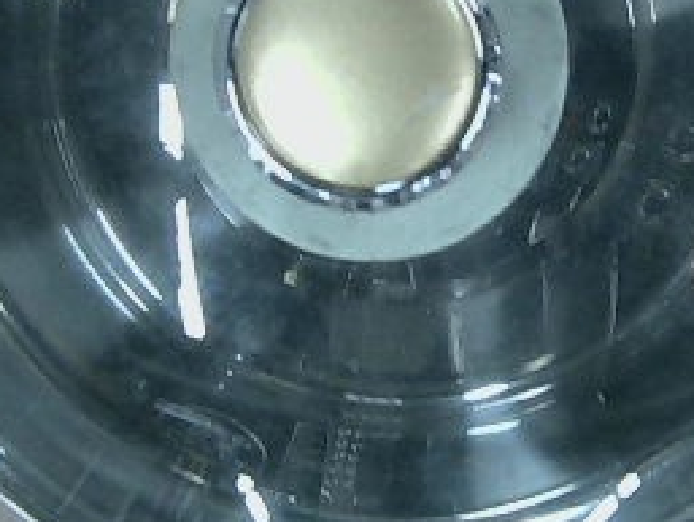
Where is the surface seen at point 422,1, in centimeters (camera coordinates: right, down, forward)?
(1.2, -4.0, 19.2)

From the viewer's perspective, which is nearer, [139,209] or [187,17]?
[187,17]

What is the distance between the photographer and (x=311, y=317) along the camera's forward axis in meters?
0.345

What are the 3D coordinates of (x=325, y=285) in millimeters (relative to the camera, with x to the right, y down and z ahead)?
(-6, 7, 345)

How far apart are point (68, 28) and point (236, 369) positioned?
0.095m

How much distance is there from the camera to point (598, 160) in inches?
13.67

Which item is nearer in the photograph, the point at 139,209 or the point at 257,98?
the point at 257,98

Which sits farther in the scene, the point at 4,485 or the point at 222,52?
the point at 4,485

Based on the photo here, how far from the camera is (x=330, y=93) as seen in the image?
0.193m

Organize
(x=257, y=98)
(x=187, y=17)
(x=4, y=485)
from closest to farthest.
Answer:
(x=257, y=98), (x=187, y=17), (x=4, y=485)

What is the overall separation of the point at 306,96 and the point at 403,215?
1.24 inches

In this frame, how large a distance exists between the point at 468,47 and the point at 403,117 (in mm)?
15

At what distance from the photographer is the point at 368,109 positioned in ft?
0.635

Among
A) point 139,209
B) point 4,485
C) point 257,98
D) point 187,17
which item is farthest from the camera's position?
point 139,209

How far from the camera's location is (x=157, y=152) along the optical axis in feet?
1.080

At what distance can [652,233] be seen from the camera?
0.339 meters

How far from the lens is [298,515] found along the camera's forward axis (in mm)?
282

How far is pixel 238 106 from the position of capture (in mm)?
198

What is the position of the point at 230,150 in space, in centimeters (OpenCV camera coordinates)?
(-2.0, -1.9, 21.9)

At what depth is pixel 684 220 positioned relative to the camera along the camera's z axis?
1.098 ft

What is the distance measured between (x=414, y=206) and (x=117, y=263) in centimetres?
12.4

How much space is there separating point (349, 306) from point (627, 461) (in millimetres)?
100

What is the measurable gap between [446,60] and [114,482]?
0.133 meters
